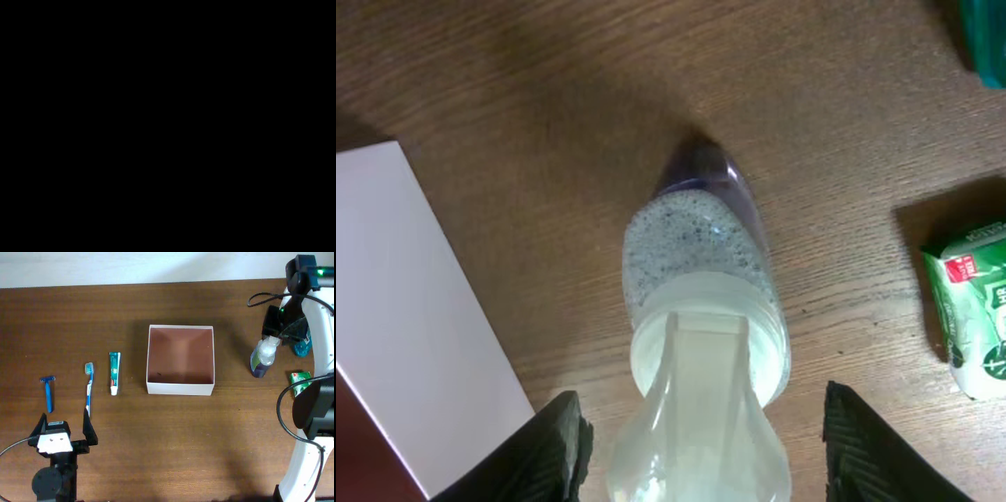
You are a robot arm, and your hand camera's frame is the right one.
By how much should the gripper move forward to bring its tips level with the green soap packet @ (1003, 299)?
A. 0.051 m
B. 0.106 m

B.

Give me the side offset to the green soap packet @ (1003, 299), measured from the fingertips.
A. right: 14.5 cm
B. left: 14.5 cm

A.

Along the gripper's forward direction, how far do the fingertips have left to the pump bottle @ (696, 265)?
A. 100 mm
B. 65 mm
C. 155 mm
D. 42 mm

D.

